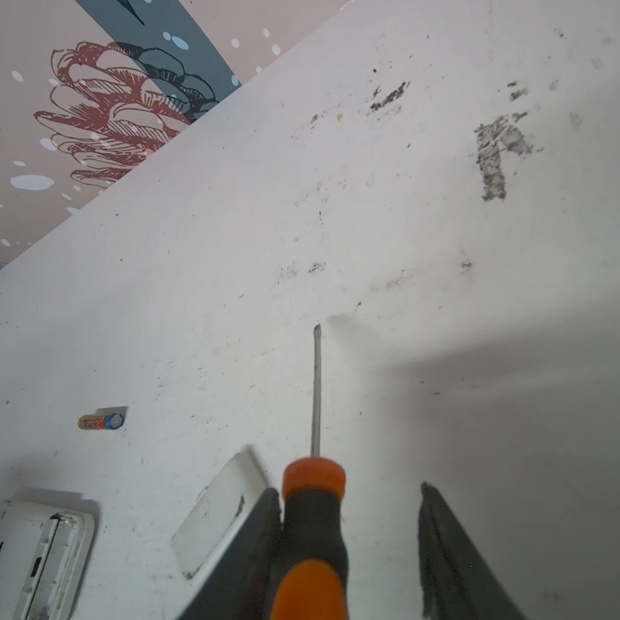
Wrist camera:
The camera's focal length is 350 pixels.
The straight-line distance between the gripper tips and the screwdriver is 0.026 metres.
